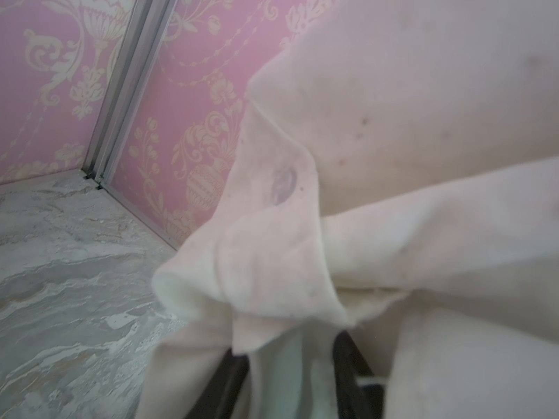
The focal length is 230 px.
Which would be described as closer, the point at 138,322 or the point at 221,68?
the point at 138,322

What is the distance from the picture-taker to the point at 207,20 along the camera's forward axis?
0.374 m

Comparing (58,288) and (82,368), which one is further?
(58,288)

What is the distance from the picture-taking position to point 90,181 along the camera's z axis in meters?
0.496

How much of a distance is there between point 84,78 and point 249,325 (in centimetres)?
48.2

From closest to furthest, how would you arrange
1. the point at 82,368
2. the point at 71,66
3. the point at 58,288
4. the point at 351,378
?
the point at 351,378
the point at 82,368
the point at 58,288
the point at 71,66

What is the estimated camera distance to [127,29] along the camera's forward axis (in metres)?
0.381

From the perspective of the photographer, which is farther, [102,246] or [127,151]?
[127,151]

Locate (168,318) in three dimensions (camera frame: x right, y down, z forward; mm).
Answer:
(-173, 160, 386)

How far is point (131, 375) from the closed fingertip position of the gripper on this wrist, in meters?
0.330

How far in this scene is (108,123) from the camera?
45.4 centimetres

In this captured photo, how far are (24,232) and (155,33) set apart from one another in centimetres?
33.7

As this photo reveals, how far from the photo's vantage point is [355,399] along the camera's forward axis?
0.061m

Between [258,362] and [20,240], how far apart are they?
0.443m

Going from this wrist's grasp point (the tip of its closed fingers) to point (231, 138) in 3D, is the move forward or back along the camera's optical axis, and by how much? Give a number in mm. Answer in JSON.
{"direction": "forward", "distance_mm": 337}

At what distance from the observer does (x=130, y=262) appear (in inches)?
16.25

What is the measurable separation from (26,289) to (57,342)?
77 mm

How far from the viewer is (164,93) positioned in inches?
17.22

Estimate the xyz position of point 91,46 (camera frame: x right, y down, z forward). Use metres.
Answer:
(-0.274, -0.224, 0.359)

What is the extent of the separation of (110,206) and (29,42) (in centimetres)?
24.2

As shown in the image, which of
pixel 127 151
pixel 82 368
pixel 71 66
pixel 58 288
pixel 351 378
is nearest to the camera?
pixel 351 378

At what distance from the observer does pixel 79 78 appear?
37.8 centimetres

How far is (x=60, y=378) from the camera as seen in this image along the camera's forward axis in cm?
28.1

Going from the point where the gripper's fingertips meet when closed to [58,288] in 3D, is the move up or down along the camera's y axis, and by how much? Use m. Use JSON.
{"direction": "down", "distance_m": 0.049}

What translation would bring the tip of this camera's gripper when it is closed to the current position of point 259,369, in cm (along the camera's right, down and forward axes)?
(-1.1, -0.5, -2.4)

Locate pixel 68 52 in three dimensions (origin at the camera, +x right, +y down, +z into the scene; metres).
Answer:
(-0.291, -0.204, 0.341)

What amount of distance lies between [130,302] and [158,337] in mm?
65
